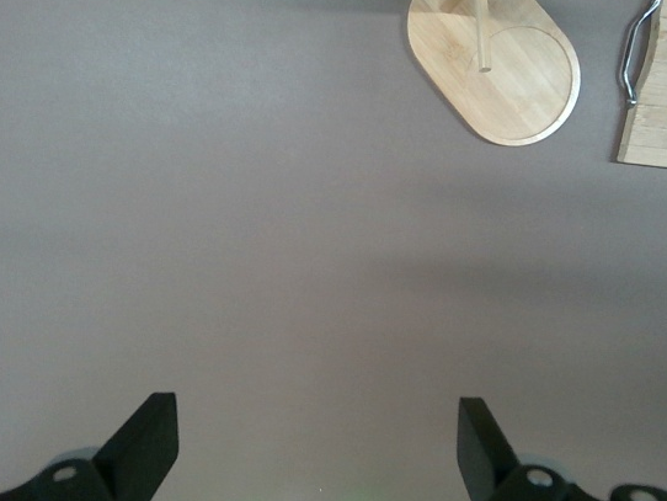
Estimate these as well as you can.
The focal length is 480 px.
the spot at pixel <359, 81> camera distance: 20.9 inches
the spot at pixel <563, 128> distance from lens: 21.1 inches
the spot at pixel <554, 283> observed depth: 23.1 inches
